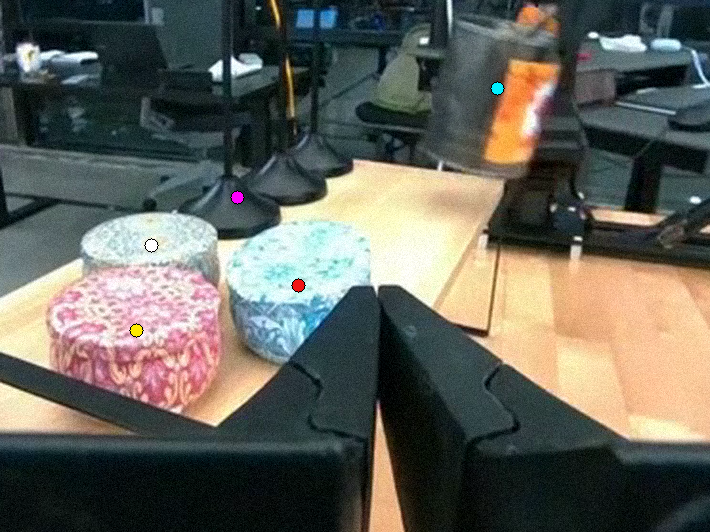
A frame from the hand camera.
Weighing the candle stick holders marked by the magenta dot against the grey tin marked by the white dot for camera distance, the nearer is the grey tin.
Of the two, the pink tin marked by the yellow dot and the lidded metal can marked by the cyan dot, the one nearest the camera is the pink tin.
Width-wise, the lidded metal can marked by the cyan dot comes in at 8 cm.
